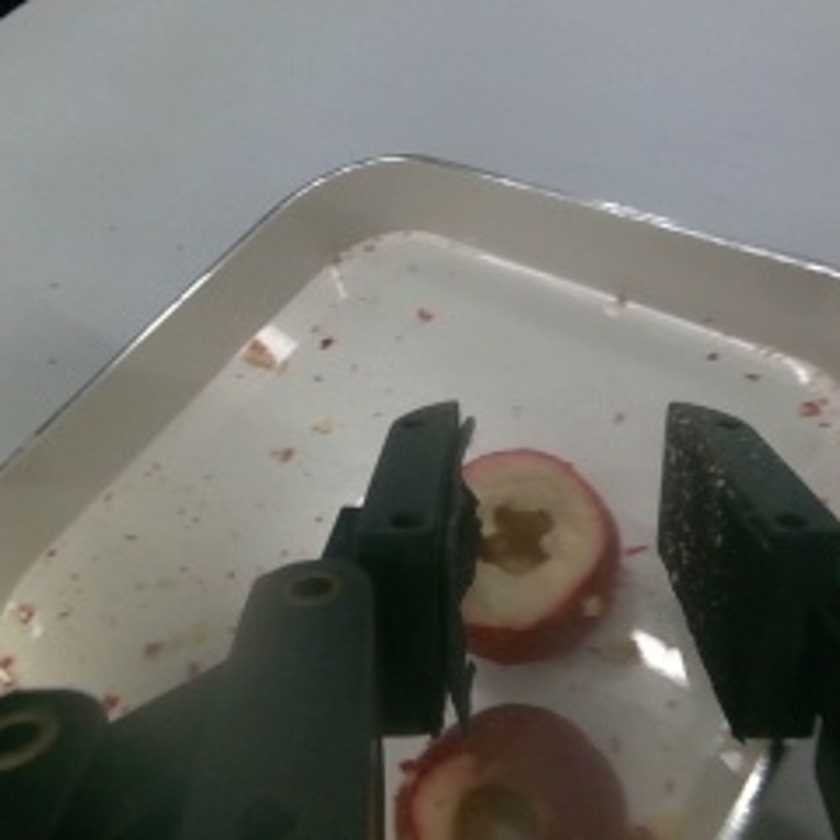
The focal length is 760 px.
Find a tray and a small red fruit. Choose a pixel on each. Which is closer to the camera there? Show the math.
Tray: at (432, 285), depth ≈ 17.5 cm
Small red fruit: at (540, 589), depth ≈ 10.5 cm
Comparison: 10.5 < 17.5
Closer to the camera: small red fruit
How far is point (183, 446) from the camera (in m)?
0.168
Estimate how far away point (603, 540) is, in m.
0.108
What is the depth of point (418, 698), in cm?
6.5
